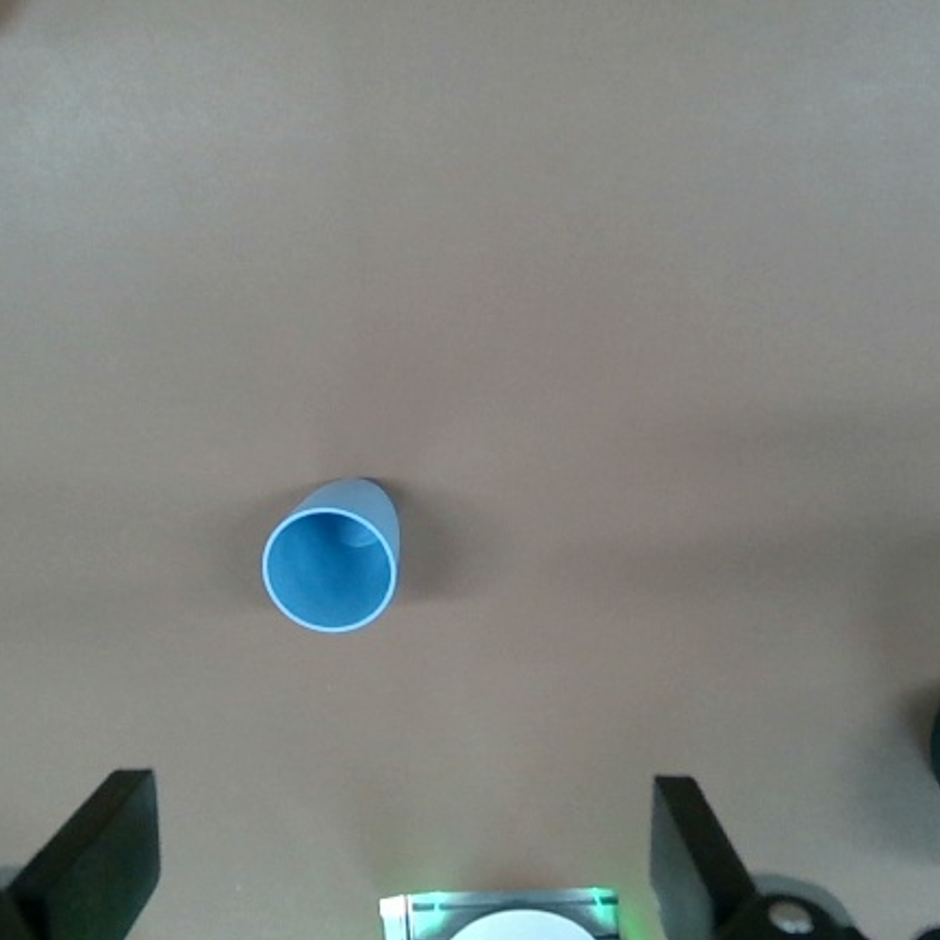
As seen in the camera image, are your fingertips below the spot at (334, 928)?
no
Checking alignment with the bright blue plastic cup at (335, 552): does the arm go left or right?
left
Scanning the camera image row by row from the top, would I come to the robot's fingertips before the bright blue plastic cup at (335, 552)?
no
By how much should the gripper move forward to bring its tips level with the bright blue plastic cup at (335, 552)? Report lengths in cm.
41.5
